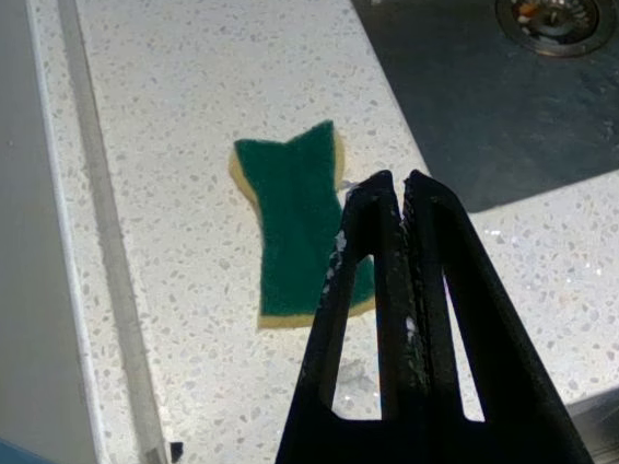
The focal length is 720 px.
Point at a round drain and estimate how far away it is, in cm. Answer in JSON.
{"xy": [553, 4], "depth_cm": 71.2}
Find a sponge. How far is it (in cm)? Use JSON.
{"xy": [287, 174], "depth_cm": 35.0}
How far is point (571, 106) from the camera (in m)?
0.658
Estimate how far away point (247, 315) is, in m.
0.322
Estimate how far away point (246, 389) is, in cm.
30.7
